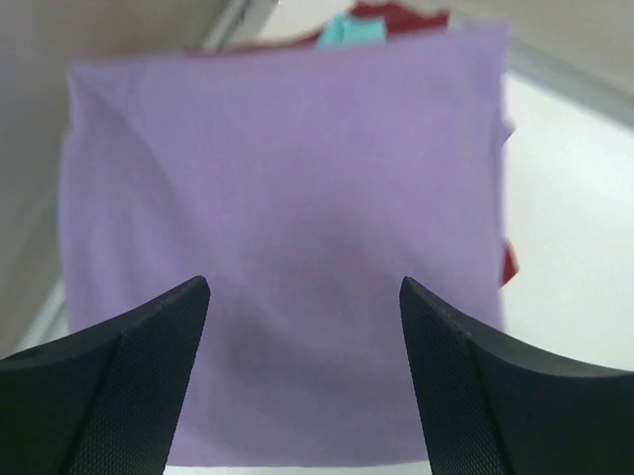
The folded lavender cloth t-shirt at <287, 168> is how far from the spot at pixel <129, 26>? No need to be exact. Spell it out. Twenty-one centimetres
Depth estimate for the folded lavender cloth t-shirt at <287, 168>, please. No need to be exact. Spell it out. Twenty centimetres
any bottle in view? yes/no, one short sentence No, there's no bottle in view.
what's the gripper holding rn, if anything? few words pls Nothing, jaws look open
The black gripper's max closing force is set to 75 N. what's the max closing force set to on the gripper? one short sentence The gripper's max closing force is set to 75 N.
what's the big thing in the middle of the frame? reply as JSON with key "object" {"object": "folded lavender cloth"}
Does the spot at pixel <500, 66> lie farther from the camera than the spot at pixel <129, 26>? No
